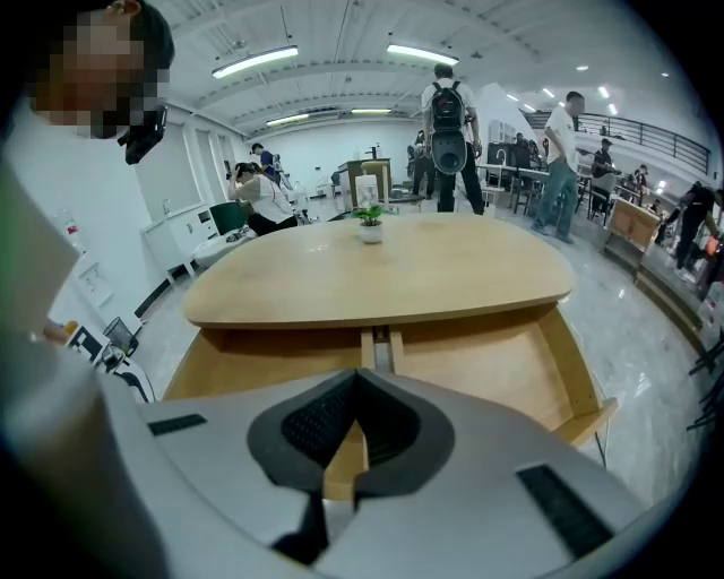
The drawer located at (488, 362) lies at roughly 9.7 inches from the camera.
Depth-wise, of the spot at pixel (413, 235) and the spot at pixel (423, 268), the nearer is the spot at pixel (423, 268).
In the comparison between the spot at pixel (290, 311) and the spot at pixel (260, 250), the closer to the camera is the spot at pixel (290, 311).
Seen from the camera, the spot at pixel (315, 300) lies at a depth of 9.9 inches.
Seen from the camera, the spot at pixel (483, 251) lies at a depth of 12.5 inches.
